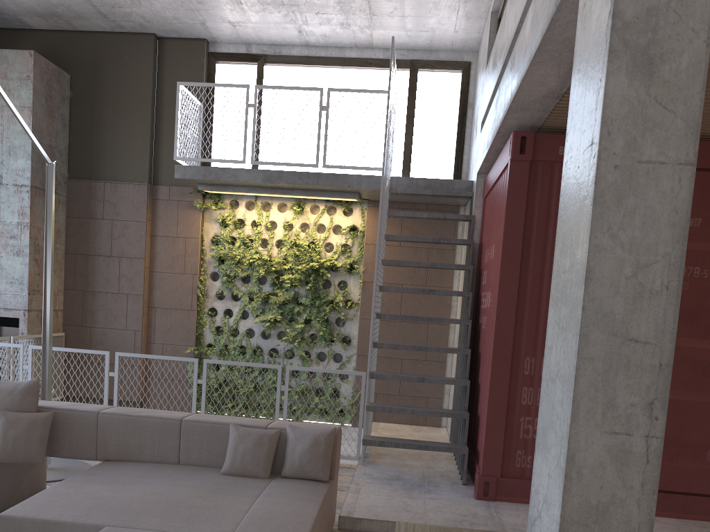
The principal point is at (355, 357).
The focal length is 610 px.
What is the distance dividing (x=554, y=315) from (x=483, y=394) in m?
3.13

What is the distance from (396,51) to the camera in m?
8.12

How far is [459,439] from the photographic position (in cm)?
633

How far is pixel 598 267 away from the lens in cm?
216

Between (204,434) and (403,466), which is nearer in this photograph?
(204,434)

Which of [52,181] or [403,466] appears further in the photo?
[403,466]

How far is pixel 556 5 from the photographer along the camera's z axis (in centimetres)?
306

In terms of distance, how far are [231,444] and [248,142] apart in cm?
557

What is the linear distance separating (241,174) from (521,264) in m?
3.93

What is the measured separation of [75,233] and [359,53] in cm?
461

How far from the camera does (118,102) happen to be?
8.28m

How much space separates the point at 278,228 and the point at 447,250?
92.7 inches

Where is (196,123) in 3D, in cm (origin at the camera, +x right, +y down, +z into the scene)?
(-211, -312, 810)

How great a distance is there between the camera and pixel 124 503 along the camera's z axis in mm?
3514

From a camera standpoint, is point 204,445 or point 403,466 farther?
point 403,466

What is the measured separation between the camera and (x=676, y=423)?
502 centimetres

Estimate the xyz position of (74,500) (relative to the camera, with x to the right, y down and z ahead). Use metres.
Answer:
(-1.63, 0.83, 3.53)

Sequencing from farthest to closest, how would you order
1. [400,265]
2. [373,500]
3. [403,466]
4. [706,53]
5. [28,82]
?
1. [28,82]
2. [400,265]
3. [403,466]
4. [373,500]
5. [706,53]

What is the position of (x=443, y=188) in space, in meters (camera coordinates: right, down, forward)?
(1.05, -2.02, 7.24)

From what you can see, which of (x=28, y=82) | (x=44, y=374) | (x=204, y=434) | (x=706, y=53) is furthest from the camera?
(x=28, y=82)

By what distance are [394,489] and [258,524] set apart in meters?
2.20

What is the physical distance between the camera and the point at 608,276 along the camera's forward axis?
2155 millimetres

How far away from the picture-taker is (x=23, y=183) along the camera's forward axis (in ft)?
25.1
